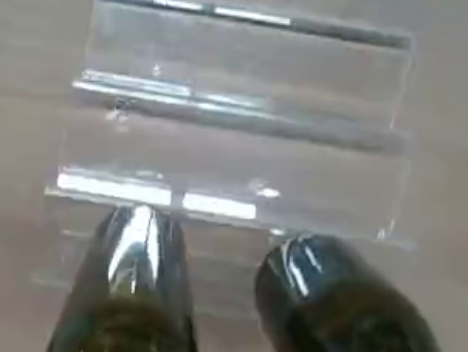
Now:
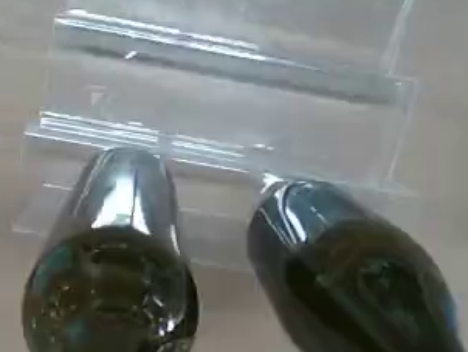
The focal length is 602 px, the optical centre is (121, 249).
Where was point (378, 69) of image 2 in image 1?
[381, 119]
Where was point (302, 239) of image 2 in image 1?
[304, 294]
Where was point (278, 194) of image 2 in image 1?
[283, 248]
